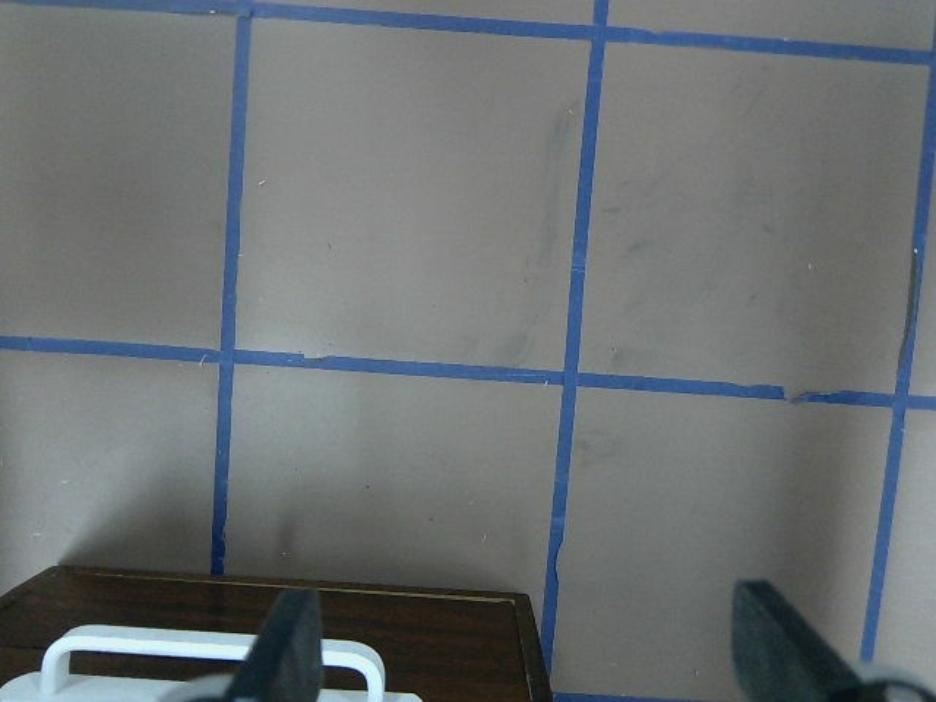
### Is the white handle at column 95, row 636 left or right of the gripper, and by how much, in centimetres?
Roughly 19.9 cm left for the white handle at column 95, row 636.

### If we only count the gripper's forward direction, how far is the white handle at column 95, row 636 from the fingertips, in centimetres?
Around 16.6 cm to go.

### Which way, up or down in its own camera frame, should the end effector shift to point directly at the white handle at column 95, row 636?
Direction: down.

